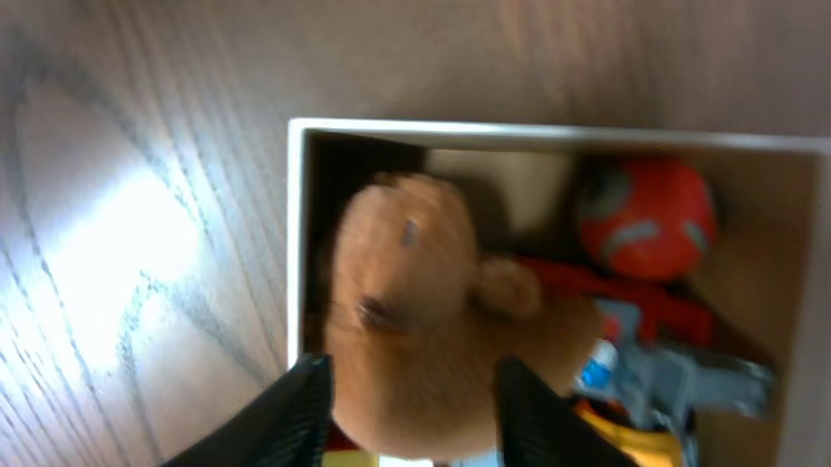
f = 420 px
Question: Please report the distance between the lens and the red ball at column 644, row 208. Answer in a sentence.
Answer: The depth is 17.4 cm.

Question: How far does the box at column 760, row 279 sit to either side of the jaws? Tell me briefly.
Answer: Best guess: 13.8 cm right.

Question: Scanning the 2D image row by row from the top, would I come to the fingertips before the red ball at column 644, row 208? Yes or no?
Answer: No.

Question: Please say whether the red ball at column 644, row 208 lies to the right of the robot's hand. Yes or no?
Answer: yes

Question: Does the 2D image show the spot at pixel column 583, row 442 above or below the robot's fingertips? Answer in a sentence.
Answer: The spot at pixel column 583, row 442 appears below the robot's fingertips in the 2D image.

